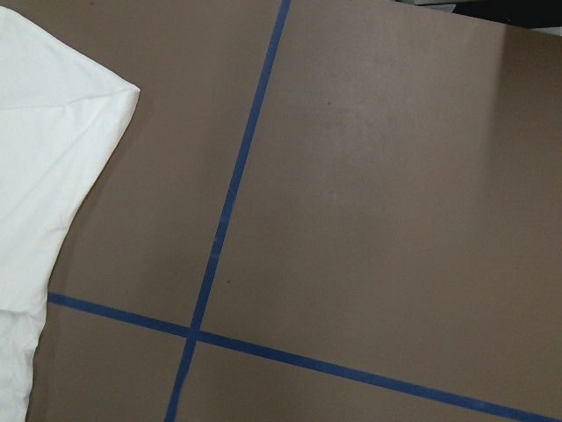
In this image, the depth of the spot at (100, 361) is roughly 392 mm.
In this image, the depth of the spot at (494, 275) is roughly 402 mm.
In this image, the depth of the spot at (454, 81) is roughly 439 mm.
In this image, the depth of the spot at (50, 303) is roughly 403 mm.
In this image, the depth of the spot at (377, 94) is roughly 438 mm.
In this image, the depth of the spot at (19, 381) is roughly 382 mm.
